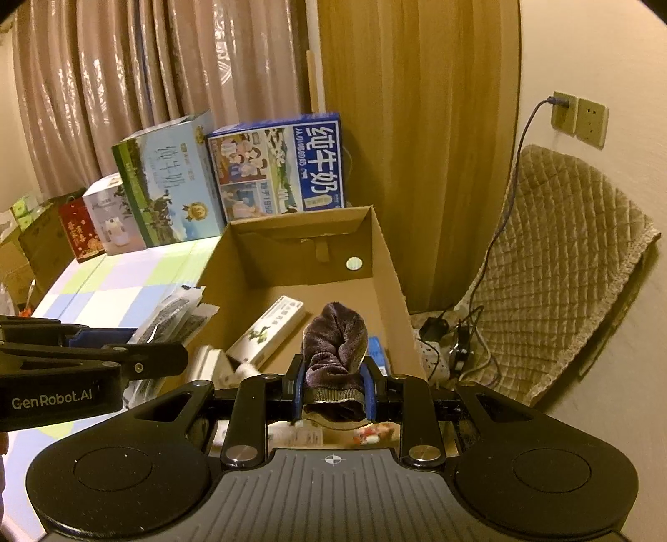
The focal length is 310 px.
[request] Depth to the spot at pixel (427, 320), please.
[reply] Close to 77.2 centimetres.
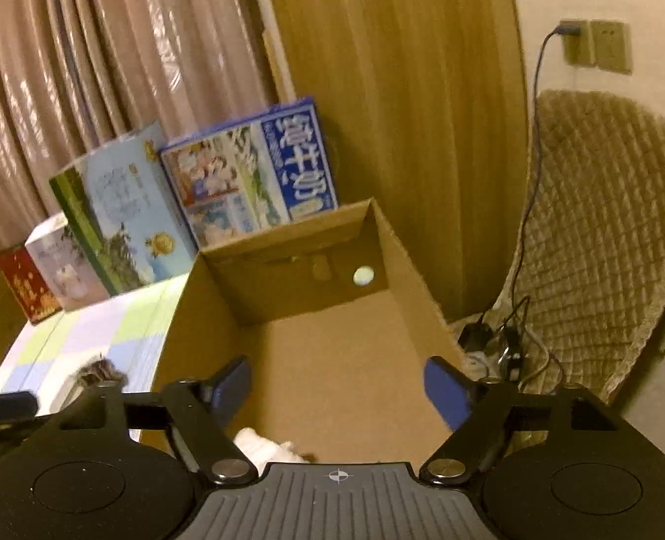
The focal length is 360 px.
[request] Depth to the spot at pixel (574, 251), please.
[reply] Close to 58.2 centimetres.
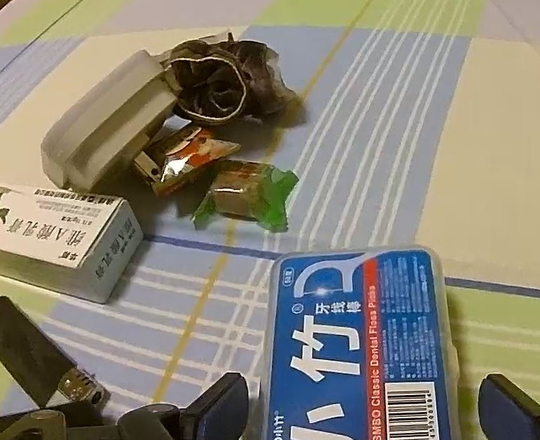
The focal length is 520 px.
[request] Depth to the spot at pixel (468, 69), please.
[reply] Close to 26.3 centimetres.
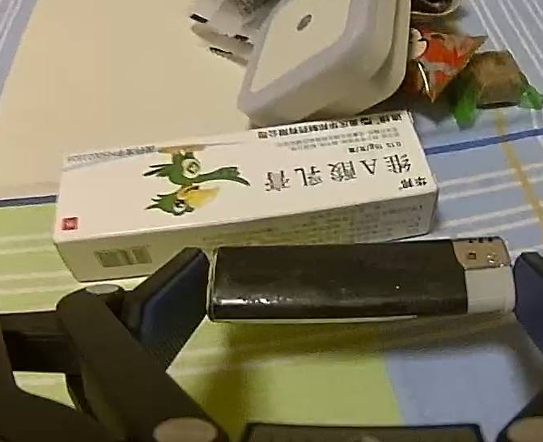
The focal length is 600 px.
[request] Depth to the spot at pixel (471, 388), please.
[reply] Close to 17.4 centimetres.
